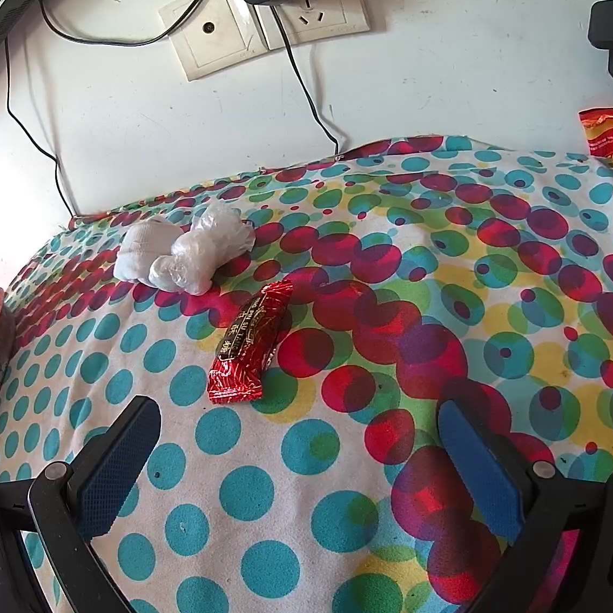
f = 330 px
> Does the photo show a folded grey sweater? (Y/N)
N
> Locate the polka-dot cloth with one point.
[409, 368]
